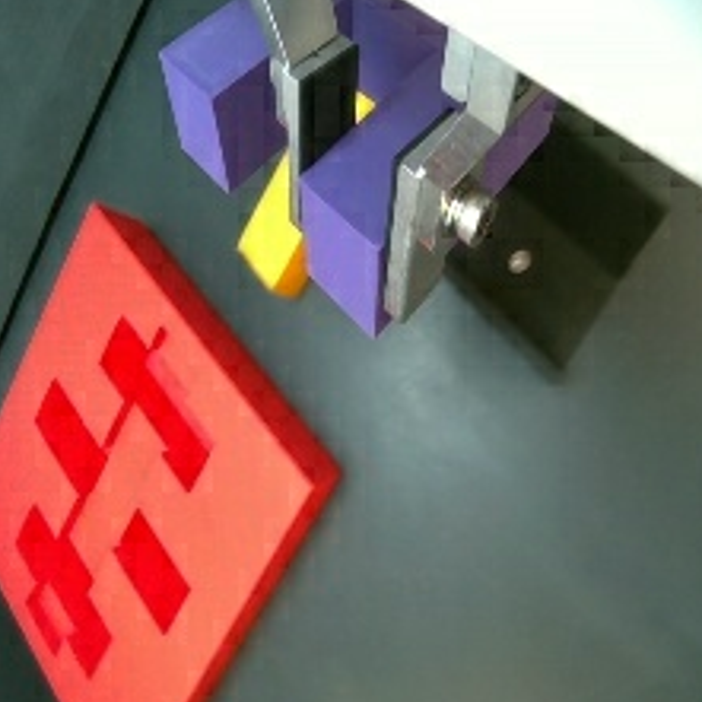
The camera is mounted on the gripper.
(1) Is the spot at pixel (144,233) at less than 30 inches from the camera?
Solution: Yes.
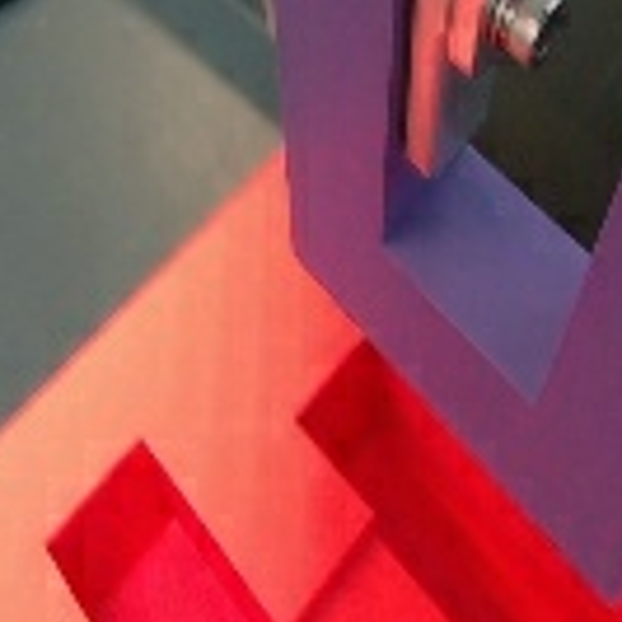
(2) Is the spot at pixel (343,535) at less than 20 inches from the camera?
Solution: Yes.
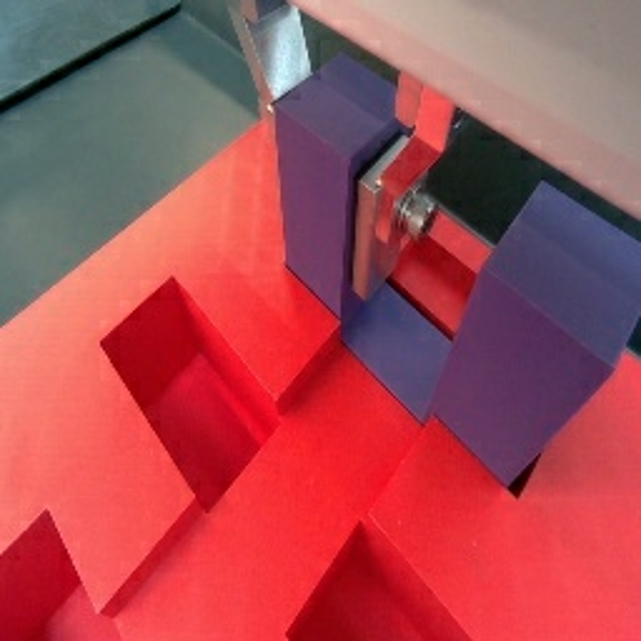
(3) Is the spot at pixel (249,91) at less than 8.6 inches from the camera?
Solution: No.
